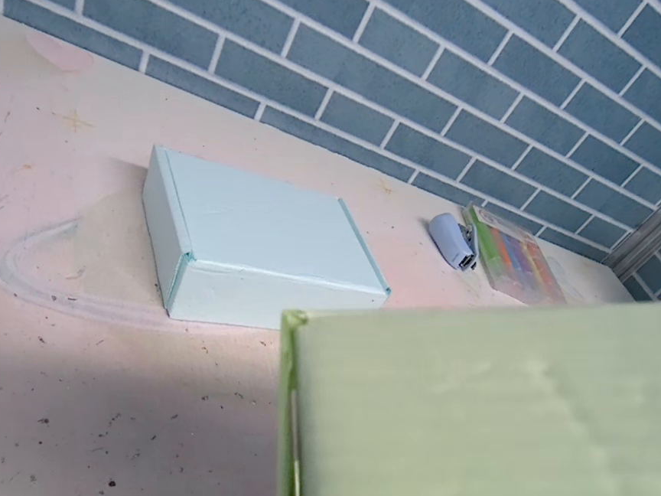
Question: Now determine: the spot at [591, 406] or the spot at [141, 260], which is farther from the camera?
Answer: the spot at [141, 260]

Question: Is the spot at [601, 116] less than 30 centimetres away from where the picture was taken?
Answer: no

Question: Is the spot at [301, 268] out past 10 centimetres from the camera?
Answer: yes

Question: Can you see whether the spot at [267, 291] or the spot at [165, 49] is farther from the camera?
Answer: the spot at [165, 49]

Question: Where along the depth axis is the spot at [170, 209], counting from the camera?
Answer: approximately 31.7 centimetres

